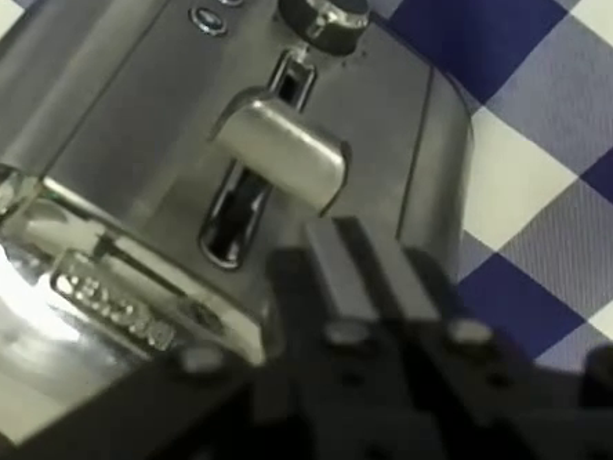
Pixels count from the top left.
point column 496, row 381 z-depth (centimeters): 12
real distance point column 555, row 241 to point column 374, row 308 (centimeters): 25
3D dist point column 394, row 78 to point column 496, row 381 (centimeters): 19
distance from camera to point column 394, row 78 (centimeters): 31
camera range to point column 555, row 241 (centimeters): 38
